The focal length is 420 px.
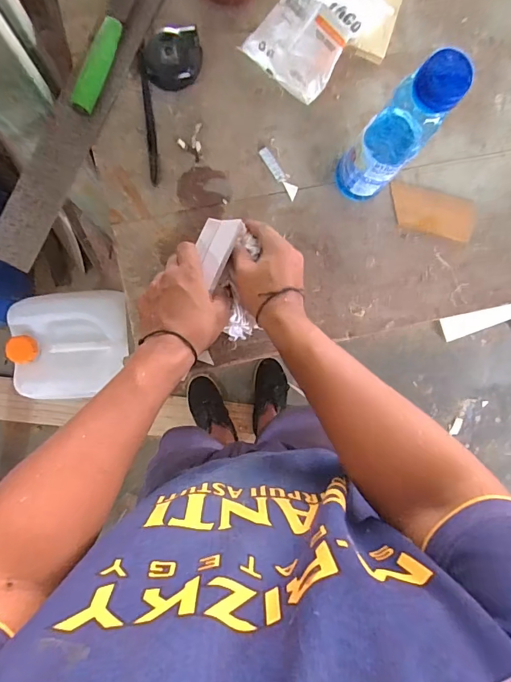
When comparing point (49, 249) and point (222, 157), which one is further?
point (49, 249)

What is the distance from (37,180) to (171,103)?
0.609ft

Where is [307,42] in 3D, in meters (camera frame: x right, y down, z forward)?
(0.061, -0.349, 0.491)

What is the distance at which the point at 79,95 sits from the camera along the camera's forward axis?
479 millimetres

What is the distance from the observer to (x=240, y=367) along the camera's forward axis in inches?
50.99

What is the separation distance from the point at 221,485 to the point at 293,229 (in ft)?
1.060

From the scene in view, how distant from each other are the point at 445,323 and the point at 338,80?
100.7 cm

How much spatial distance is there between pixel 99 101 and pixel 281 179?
0.235 meters

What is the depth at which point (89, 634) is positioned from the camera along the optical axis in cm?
20.7

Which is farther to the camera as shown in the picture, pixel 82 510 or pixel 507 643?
pixel 82 510

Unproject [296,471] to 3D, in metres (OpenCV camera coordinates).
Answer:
(0.039, 0.126, 0.404)

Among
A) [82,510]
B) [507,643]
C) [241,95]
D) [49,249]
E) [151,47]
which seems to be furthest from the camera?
[49,249]

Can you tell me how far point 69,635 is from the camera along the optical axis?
0.207 m

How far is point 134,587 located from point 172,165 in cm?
45.1

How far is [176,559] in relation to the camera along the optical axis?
0.874 feet

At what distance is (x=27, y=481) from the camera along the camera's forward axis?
284 mm

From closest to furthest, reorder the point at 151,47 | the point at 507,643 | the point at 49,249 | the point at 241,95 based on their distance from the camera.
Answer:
1. the point at 507,643
2. the point at 151,47
3. the point at 241,95
4. the point at 49,249

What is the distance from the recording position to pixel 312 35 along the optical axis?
488 millimetres

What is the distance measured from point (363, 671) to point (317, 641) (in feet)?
0.073

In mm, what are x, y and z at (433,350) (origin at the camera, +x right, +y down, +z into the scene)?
(591, 33, 1389)

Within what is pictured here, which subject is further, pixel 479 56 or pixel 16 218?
pixel 479 56

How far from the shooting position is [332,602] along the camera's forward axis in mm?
202

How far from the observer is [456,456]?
0.965ft
